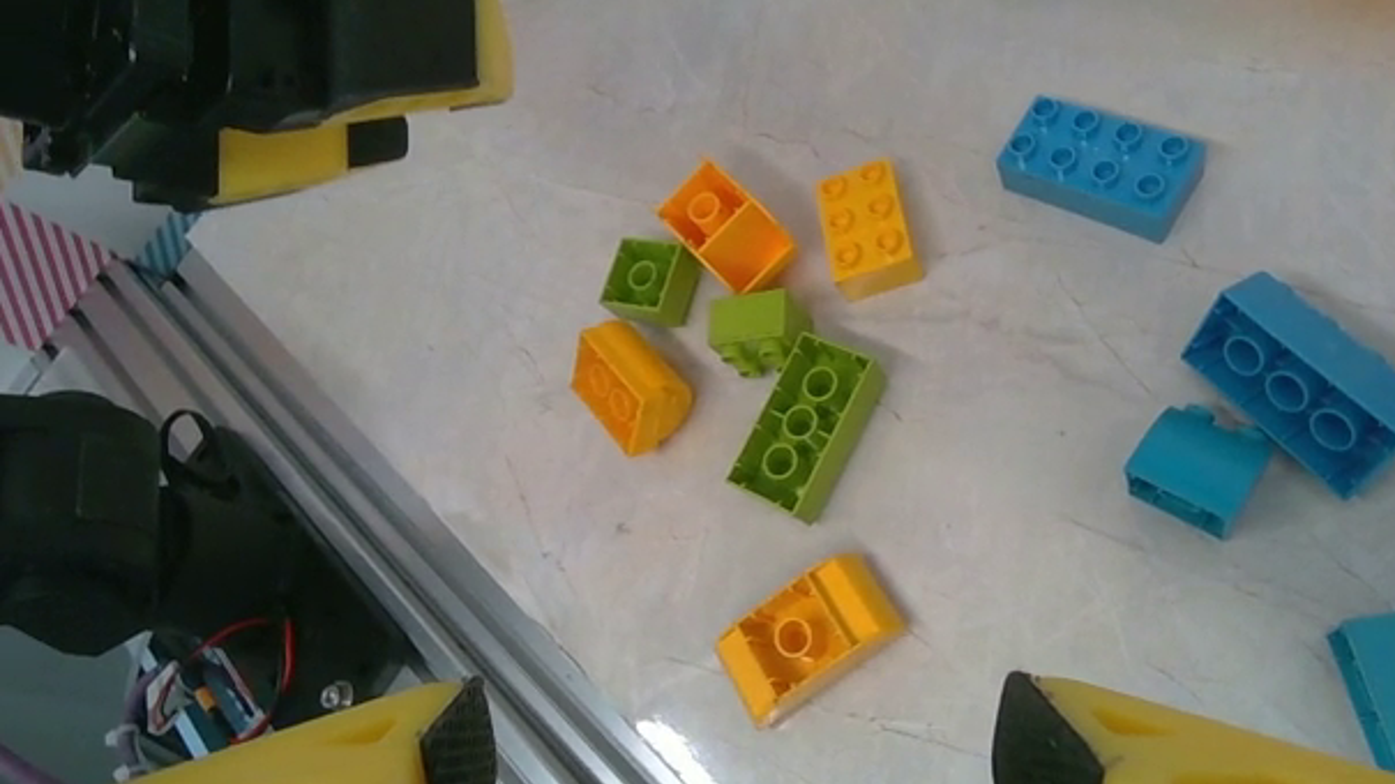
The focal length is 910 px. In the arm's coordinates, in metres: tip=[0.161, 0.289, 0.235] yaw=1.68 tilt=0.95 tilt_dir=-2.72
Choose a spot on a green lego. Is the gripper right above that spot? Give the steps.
Green lego: at (826, 393)
Where the gripper would land: (1021, 769)
Offset right in the picture ≈ -0.053 m
Offset up in the picture ≈ 0.133 m
Picture right, in the arm's axes = (cos(yaw), sin(yaw)) = (cos(1.68), sin(1.68)) = (-0.109, 0.994)
Picture up, in the arm's axes = (-sin(yaw), cos(yaw)) = (-0.994, -0.109)
Move = offset right × picture right + offset up × picture up = -0.053 × (-0.109, 0.994) + 0.133 × (-0.994, -0.109) = (-0.126, -0.067) m
Target = tip + move = (0.161, 0.289) + (-0.126, -0.067) = (0.035, 0.222) m
Distance to move = √((-0.126)² + (-0.067)²) = 0.143 m
Lined up (within 0.02 m)? 0.143 ≥ 0.02, so no
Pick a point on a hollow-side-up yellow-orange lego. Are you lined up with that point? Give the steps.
Hollow-side-up yellow-orange lego: at (637, 395)
Where the gripper would land: (1021, 769)
Offset right in the picture ≈ -0.120 m
Offset up in the picture ≈ 0.134 m
Picture right, in the arm's axes = (cos(yaw), sin(yaw)) = (cos(1.68), sin(1.68)) = (-0.109, 0.994)
Picture up, in the arm's axes = (-sin(yaw), cos(yaw)) = (-0.994, -0.109)
Move = offset right × picture right + offset up × picture up = -0.120 × (-0.109, 0.994) + 0.134 × (-0.994, -0.109) = (-0.120, -0.134) m
Target = tip + move = (0.161, 0.289) + (-0.120, -0.134) = (0.041, 0.155) m
Distance to move = √((-0.120)² + (-0.134)²) = 0.180 m
Lined up (within 0.02 m)? 0.180 ≥ 0.02, so no
